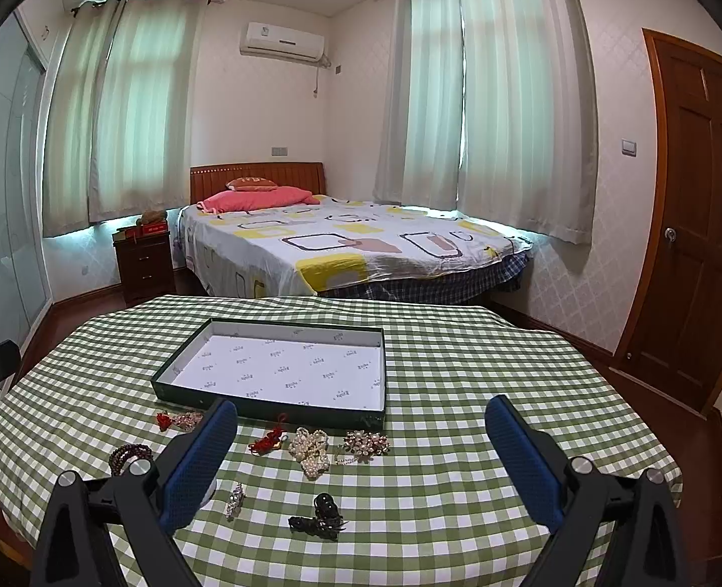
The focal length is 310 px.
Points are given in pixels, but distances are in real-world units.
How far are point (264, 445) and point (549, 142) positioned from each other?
6.068 ft

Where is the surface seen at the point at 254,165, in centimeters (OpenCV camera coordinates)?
(-97.7, -120.6, 257.1)

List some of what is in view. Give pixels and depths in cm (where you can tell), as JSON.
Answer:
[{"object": "wooden door", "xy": [706, 212]}, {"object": "rhinestone brooch", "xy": [367, 442], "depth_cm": 32.1}, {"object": "black hair clip", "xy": [322, 516], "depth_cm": 23.1}, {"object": "crystal brooch", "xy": [235, 500], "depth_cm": 23.9}]

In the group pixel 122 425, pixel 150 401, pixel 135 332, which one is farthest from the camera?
pixel 135 332

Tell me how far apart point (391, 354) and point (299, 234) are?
0.74 m

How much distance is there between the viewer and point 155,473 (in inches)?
2.37

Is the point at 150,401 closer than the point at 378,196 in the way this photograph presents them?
Yes

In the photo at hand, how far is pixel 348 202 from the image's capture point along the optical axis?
2692mm

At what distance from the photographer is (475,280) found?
1319 mm

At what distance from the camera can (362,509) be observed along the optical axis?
0.808 ft

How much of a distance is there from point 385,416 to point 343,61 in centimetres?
330.9

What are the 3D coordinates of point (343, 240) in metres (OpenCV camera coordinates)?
(-0.060, -0.182, 1.059)

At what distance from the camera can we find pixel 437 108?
5.913 feet

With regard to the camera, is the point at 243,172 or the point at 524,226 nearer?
the point at 524,226

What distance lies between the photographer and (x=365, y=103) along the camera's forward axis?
2.42 meters

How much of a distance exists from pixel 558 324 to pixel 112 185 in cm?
329.8

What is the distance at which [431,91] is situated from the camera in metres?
1.79

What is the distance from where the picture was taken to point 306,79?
261.3 cm
